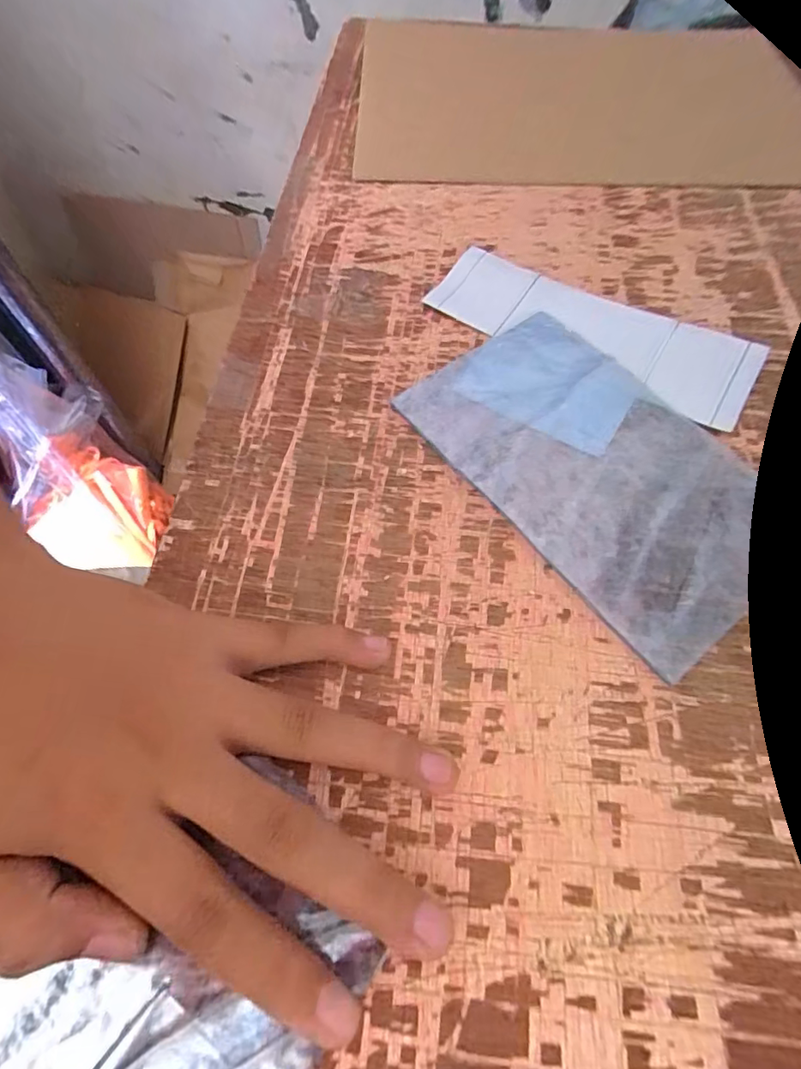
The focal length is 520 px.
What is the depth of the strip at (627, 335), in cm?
27.9
